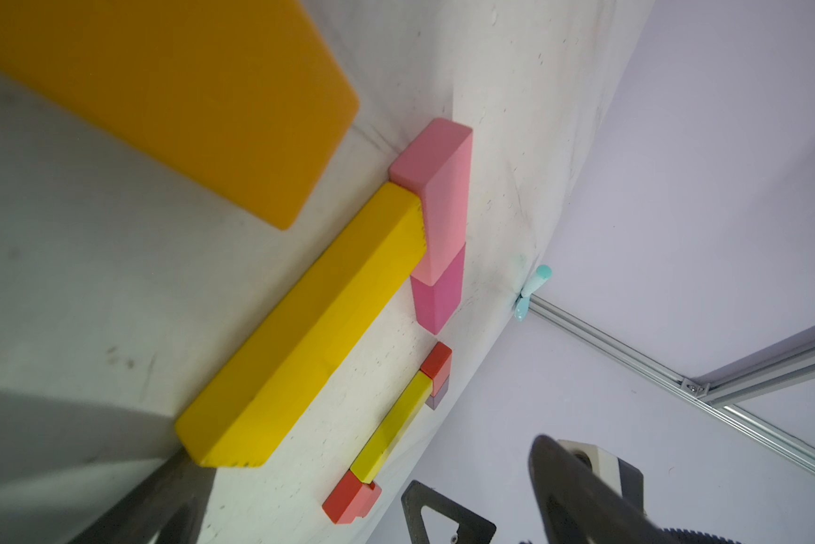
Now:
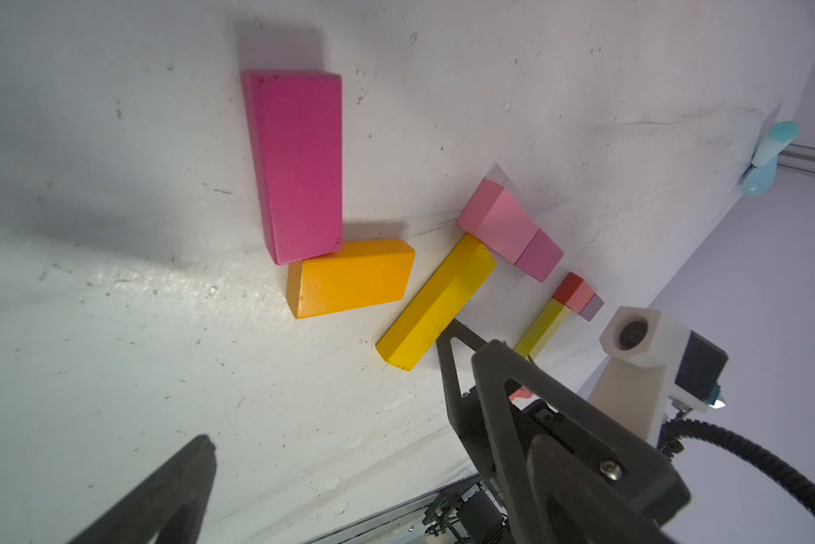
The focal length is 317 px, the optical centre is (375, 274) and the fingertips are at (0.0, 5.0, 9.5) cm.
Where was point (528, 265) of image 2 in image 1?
[438, 299]
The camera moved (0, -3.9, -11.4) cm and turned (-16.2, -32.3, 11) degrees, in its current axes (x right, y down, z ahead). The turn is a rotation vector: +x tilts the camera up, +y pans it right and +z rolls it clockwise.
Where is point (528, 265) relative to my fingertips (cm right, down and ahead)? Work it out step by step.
In image 1: (438, 299)
Lens distortion: small
Corrected for the turn = (438, 299) rotated by (16.2, 32.3, -11) degrees = (677, 159)
Disparity in x = 677 − 528 = 149 px
Pixels from centre = 677 − 375 = 302 px
Depth = (focal length × move right − pixels from centre × move ahead) ÷ disparity = (317 × 0 − 302 × (-11.4)) ÷ 149 = (0 − (-3442.8)) ÷ 149 = 3442.8 ÷ 149 = 23.1 cm
Right of the camera = (x − centre x) × depth ÷ focal length = (528 − 375) × 23.1 ÷ 317 = 11.1 cm
Down from the camera = (y − centre y) × depth ÷ focal length = (265 − 274) × 23.1 ÷ 317 = -0.7 cm
Offset = (right, down, depth) − fingertips = (11.1, -0.7, 23.1) − (0.0, 5.0, 9.5) = (11.1, -5.7, 13.6) cm
Between the fingers? no
